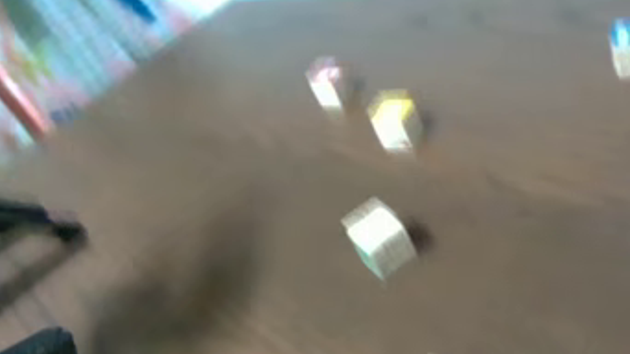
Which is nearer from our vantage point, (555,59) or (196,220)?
(555,59)

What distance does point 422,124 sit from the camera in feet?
1.721

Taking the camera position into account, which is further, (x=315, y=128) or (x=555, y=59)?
(x=315, y=128)

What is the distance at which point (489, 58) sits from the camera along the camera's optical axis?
564 millimetres

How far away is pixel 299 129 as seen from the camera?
2.026ft

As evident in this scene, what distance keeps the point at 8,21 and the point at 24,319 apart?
765 mm

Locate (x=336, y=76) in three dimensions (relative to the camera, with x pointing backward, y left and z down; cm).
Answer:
(-60.3, -2.3, -10.2)

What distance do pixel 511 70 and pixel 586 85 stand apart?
0.080 metres

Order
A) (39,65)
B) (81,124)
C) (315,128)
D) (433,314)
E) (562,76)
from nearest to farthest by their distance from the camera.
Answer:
(433,314)
(562,76)
(315,128)
(81,124)
(39,65)

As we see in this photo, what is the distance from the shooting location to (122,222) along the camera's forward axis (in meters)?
0.628

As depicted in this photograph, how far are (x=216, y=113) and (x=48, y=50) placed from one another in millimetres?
614

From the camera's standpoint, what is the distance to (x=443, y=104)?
0.538 metres

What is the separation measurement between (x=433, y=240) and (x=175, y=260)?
234 mm

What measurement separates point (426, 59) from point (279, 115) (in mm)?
172

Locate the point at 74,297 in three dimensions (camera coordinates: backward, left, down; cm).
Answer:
(-55.5, 21.3, 10.7)

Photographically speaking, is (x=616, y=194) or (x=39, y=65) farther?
(x=39, y=65)

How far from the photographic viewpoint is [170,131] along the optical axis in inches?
29.74

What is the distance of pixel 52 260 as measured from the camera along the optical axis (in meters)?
0.624

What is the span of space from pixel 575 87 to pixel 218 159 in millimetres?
362

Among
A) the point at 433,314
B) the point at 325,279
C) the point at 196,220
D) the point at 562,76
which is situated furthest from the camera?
the point at 196,220

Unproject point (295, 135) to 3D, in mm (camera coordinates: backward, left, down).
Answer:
(-611, 18, -42)

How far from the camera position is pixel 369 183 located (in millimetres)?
494

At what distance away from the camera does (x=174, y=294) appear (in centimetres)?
49.4
